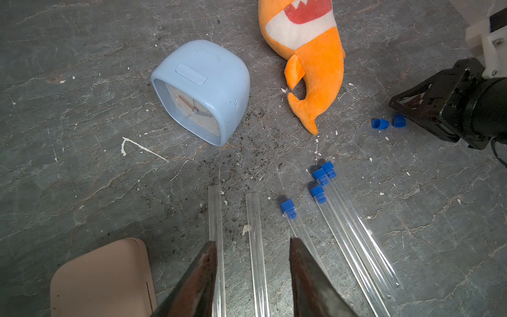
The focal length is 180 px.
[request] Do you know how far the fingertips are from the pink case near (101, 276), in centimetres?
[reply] Around 16.3 centimetres, I'd say.
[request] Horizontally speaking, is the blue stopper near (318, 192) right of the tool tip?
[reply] yes
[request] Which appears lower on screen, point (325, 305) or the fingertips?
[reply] In the camera image, point (325, 305) appears lower than the fingertips.
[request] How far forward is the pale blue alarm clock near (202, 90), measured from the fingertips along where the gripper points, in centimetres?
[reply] About 10.6 centimetres.
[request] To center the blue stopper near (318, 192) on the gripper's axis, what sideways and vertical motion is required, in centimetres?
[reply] The in-plane displacement from the gripper axis to the blue stopper near (318, 192) amounts to 8.3 centimetres to the right and 5.9 centimetres down.
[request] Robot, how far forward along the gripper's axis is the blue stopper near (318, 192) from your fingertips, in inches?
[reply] 4.6 inches ahead.
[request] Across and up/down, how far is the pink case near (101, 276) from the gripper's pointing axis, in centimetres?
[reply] Aligning the claw with the pink case near (101, 276) in gripper coordinates takes 13.8 centimetres to the left and 8.0 centimetres down.
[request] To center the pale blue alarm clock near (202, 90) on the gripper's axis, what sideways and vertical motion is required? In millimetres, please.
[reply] Go 46 millimetres to the left and 61 millimetres up.
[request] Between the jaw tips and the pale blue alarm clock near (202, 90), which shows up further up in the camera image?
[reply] The pale blue alarm clock near (202, 90) is further up in the camera image.
